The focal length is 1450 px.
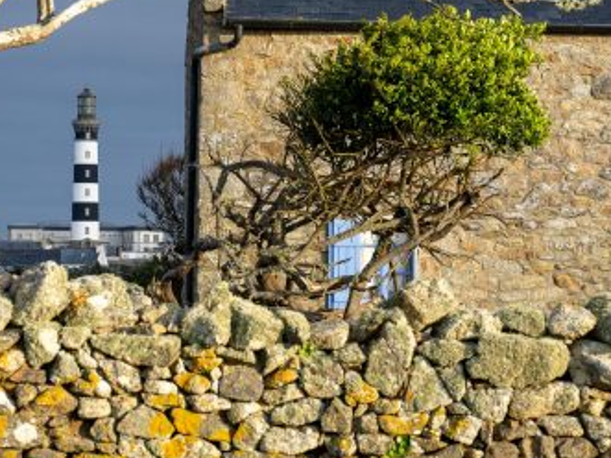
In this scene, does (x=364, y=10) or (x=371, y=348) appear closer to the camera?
(x=371, y=348)

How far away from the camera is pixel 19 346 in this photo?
307 inches

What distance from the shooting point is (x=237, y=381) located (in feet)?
25.7

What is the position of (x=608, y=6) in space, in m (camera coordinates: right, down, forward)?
(3.21, -2.36, 15.43)

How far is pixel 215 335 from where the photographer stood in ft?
25.5

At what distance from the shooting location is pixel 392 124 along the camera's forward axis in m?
11.3

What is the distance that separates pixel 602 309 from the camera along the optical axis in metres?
8.28

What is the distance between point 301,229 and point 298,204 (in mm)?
3537

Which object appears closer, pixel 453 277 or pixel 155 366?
pixel 155 366

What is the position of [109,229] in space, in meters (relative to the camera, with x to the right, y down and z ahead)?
(-6.42, 0.03, 47.59)

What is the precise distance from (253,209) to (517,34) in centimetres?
257

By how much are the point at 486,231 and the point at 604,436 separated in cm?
685

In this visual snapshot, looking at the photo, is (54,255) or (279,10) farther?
(54,255)

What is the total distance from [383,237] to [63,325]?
4101mm

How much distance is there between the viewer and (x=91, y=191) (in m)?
39.9

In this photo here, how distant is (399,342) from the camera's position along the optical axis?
7.93 meters

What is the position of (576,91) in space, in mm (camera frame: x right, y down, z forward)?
(2811, -1427, 15099)

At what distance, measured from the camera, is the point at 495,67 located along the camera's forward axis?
1127cm

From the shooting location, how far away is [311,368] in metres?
7.89

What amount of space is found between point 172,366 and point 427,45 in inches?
171

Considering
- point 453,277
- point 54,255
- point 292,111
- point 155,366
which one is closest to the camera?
point 155,366

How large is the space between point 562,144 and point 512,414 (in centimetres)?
740

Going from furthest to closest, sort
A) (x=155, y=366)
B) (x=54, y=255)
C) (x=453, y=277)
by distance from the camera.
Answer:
(x=54, y=255) > (x=453, y=277) > (x=155, y=366)
